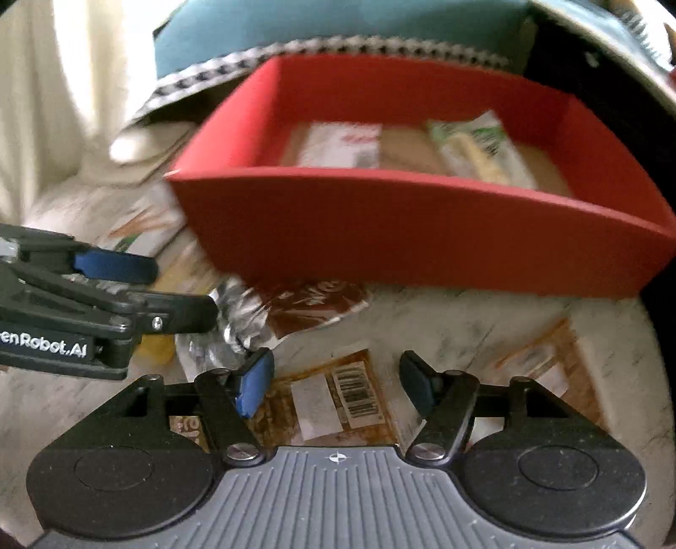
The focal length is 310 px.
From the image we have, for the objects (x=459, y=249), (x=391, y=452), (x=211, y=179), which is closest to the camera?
(x=391, y=452)

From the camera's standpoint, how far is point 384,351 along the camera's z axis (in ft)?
0.564

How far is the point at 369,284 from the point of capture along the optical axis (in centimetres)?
18.8

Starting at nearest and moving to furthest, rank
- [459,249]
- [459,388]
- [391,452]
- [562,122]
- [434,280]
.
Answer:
[391,452]
[459,388]
[459,249]
[434,280]
[562,122]

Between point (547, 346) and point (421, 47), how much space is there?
27.4 cm

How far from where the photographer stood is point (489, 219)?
122mm

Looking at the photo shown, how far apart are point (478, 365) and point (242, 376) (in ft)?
0.437

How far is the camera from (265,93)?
21.1 cm

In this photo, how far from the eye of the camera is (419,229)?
135mm

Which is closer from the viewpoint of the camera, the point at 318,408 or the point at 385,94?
the point at 318,408

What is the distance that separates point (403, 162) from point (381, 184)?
5.24 inches

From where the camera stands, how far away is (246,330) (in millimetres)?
173

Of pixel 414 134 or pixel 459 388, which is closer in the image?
pixel 459 388

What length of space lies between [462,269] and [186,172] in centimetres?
14.6

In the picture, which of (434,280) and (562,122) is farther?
(562,122)

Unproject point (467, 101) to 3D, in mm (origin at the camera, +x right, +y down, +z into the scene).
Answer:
(114, -163, 227)

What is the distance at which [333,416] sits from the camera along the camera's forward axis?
157 millimetres

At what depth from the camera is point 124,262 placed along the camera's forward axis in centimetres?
16.3

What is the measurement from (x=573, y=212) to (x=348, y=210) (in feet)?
0.334

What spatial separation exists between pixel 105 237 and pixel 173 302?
0.515 feet

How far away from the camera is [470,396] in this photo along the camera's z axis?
7.8 centimetres

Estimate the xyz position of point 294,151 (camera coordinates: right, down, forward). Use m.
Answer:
(-0.035, -0.108, 0.233)

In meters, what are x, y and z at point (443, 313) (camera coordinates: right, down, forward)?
(0.062, 0.016, 0.181)
